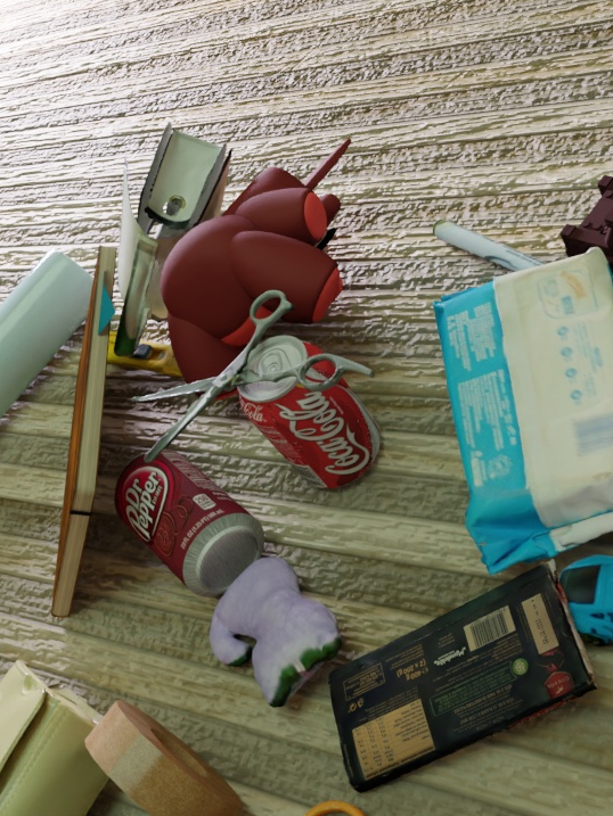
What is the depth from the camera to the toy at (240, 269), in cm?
79.1
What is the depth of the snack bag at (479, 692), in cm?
57.3
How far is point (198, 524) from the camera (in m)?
0.686
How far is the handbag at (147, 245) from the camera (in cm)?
84.0
